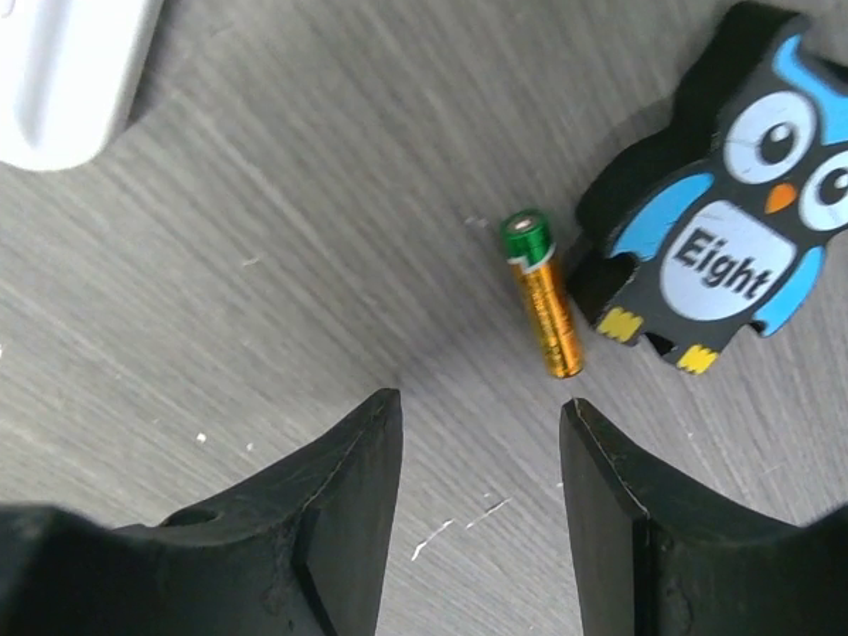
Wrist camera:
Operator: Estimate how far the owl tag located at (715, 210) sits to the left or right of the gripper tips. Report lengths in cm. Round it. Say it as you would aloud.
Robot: five centimetres right
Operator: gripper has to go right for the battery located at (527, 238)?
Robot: yes
